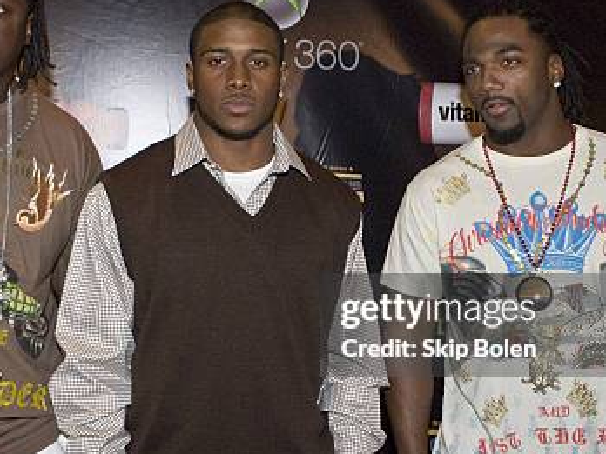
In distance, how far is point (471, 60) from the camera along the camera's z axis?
239cm

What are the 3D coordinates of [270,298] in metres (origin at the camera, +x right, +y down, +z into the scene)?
(-0.06, 0.14, 2.08)

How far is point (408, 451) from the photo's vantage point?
229 cm

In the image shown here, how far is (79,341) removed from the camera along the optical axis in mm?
2038

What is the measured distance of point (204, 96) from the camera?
212 cm

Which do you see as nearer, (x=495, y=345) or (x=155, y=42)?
(x=495, y=345)

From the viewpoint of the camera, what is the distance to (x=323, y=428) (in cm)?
217

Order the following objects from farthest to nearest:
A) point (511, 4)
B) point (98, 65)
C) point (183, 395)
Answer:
point (98, 65) → point (511, 4) → point (183, 395)

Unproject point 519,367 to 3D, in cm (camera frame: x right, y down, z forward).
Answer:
(45, 30, 224)

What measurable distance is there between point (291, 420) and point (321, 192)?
479 mm

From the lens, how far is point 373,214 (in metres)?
3.37

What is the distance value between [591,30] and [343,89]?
0.85 meters

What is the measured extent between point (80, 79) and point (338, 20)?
84cm

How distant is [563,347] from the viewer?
7.45 ft

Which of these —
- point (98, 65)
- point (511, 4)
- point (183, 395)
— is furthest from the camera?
point (98, 65)

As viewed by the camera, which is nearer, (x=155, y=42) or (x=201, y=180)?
(x=201, y=180)

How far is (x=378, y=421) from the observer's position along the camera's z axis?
224 cm

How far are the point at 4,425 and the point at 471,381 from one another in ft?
3.20

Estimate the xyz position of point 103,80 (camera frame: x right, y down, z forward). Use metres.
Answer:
(-0.63, -0.46, 3.27)

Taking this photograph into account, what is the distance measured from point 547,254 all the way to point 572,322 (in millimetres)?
153

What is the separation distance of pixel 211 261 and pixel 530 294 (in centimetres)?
71

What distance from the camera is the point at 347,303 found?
86.2 inches

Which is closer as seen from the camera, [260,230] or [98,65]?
[260,230]
